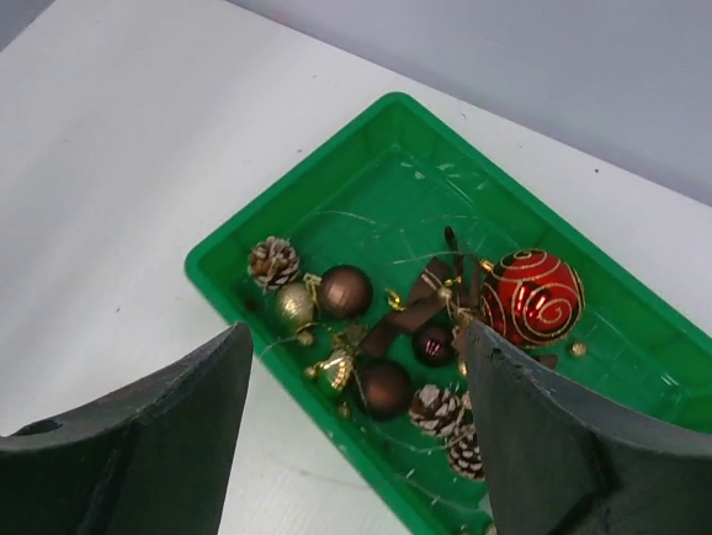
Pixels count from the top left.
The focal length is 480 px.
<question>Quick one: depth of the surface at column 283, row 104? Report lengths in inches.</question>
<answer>20.0in or so.</answer>
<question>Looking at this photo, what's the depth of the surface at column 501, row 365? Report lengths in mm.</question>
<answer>About 107mm.</answer>
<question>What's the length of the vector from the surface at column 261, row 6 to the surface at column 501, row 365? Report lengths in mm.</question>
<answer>I get 571mm.</answer>
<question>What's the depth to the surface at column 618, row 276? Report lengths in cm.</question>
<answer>It's 35.6cm away.</answer>
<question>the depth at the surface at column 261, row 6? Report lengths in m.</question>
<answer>Looks like 0.557m.</answer>
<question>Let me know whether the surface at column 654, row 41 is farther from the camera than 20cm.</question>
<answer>yes</answer>
